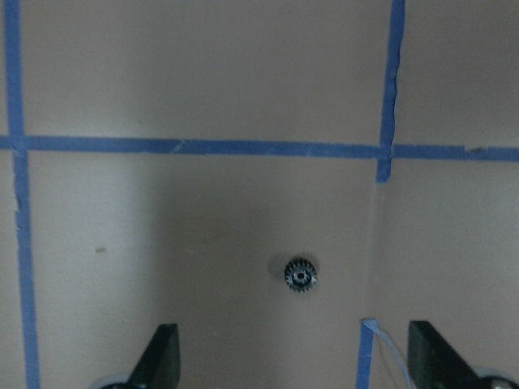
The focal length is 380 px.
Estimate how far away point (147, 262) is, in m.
0.241
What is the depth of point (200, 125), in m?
0.226
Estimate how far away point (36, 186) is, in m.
0.229
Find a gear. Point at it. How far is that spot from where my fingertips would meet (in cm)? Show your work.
Where the fingertips would meet: at (290, 330), depth ≈ 16.0 cm
Gear: at (300, 271), depth ≈ 24.4 cm
Forward = object depth - fingertip depth = 24.4 - 16.0 = 8.4 cm
Right of the fingertips ≈ 1.2 cm
Down from the fingertips ≈ -0.8 cm
Distance = sqrt(forward^2 + right^2 + down^2) = sqrt(8.4^2 + 1.2^2 + (-0.8)^2) = 8.5 cm
